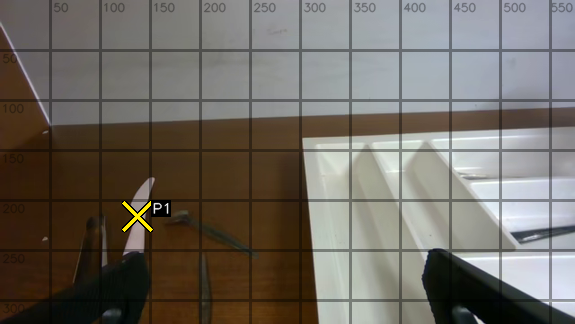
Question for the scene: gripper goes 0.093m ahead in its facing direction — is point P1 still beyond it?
yes
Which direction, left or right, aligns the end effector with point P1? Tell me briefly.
Confirmed: left.
